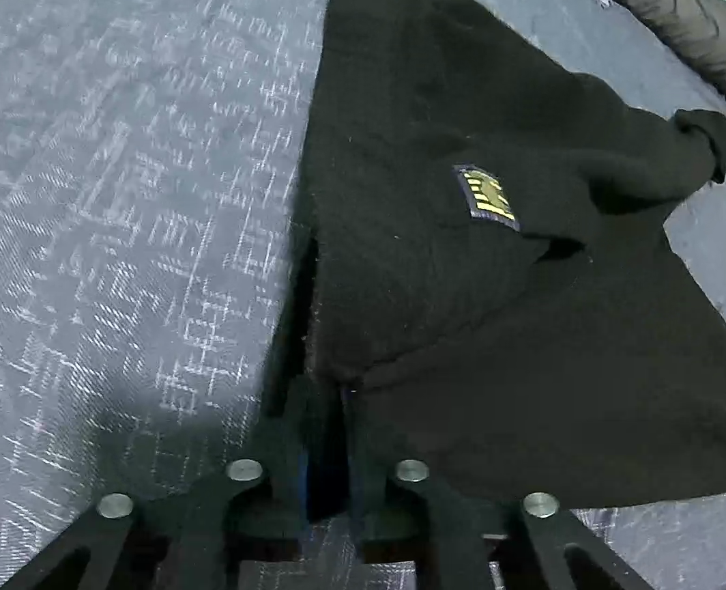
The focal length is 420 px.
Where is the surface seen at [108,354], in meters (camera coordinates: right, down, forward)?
(-0.087, 0.021, 0.125)

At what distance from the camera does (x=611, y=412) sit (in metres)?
0.202

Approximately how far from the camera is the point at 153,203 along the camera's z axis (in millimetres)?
151

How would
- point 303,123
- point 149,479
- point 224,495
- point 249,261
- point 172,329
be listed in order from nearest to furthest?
1. point 224,495
2. point 149,479
3. point 172,329
4. point 249,261
5. point 303,123

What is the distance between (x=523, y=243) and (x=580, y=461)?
11.4 cm

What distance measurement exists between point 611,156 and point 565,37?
29.8 cm

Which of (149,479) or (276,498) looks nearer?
(276,498)

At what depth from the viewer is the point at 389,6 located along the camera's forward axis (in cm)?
22.7

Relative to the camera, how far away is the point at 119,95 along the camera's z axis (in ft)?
0.524

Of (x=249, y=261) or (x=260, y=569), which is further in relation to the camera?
(x=249, y=261)

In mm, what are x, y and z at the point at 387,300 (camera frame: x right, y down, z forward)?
(9, 2, 147)

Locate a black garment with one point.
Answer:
(457,289)

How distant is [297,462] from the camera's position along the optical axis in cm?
8.2

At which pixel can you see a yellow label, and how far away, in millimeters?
(488, 197), 192 millimeters

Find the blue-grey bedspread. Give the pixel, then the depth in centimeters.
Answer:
(48, 152), 13.6 centimeters

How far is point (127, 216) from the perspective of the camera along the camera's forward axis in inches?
5.68

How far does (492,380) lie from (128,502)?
0.153 metres

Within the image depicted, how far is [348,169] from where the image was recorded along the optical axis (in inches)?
6.85

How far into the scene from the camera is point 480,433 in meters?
0.166

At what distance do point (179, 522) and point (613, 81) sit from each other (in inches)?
23.80
